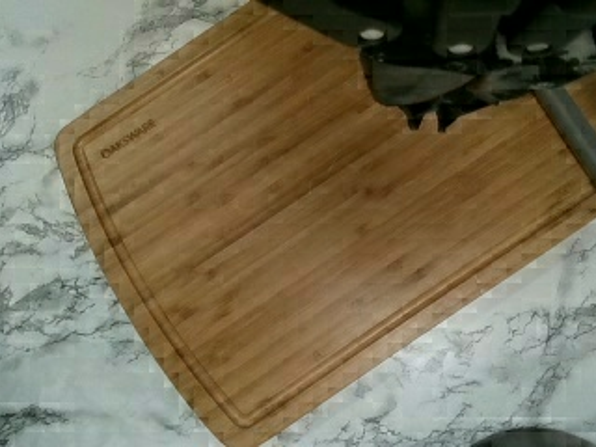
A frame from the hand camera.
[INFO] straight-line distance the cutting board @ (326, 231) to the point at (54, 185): 0.222 metres
